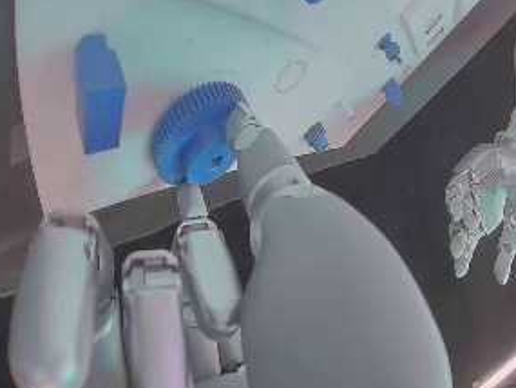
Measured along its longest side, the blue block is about 3.1 cm.
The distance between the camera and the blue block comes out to 5.5 cm.
